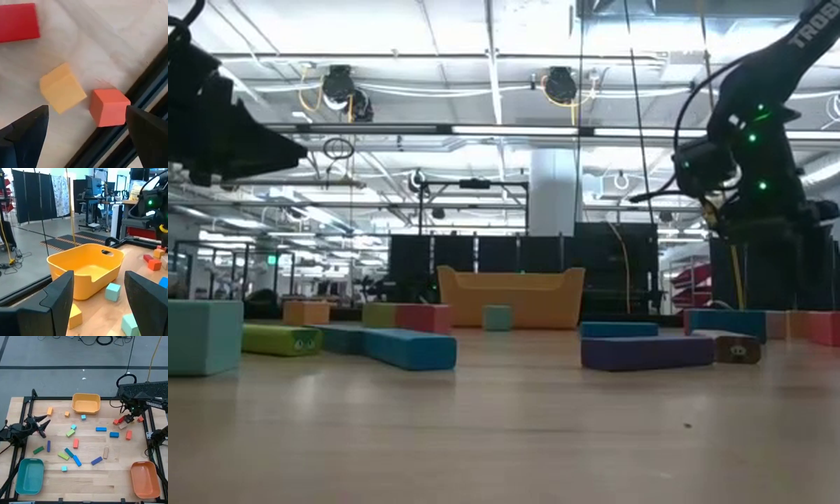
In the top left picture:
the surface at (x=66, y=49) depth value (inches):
6
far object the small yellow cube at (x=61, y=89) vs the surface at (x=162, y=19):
surface at (x=162, y=19)
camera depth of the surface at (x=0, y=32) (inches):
4
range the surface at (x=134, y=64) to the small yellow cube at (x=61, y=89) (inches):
4
